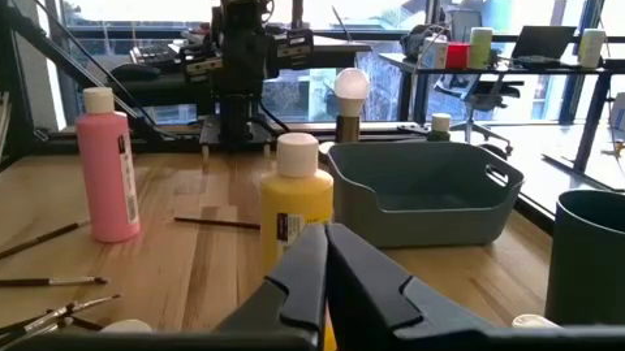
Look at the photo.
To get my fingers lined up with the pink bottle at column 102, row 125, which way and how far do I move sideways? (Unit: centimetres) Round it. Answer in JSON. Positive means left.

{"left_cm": 20}

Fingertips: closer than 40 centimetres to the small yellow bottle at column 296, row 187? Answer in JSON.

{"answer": true}

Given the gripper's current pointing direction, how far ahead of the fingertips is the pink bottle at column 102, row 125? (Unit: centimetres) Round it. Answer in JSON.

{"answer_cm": 30}

